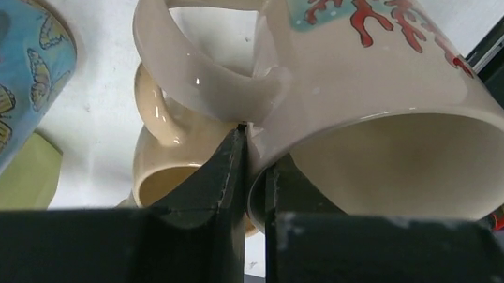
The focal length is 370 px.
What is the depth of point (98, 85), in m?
0.28
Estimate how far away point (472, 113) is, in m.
0.09
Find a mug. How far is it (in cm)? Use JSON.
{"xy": [359, 92], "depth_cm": 9.8}
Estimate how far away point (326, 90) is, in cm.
10.3
